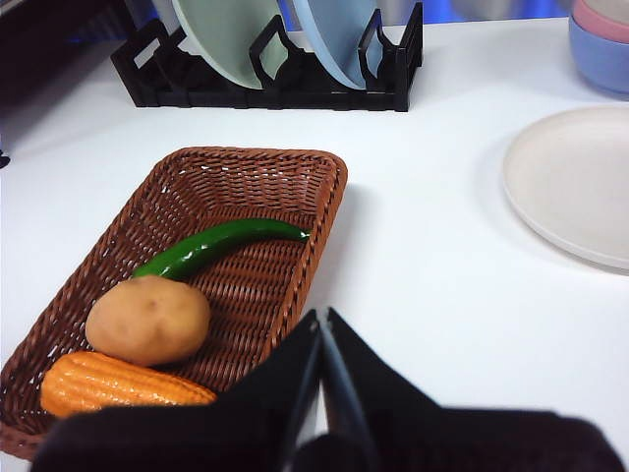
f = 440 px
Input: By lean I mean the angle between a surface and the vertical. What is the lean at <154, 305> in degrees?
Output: 77°.
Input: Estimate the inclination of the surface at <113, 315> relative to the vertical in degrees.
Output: 71°.
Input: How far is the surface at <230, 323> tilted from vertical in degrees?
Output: 90°.
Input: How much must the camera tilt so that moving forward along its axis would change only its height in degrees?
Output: 44°.
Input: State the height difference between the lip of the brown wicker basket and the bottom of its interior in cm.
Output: 5.4 cm.
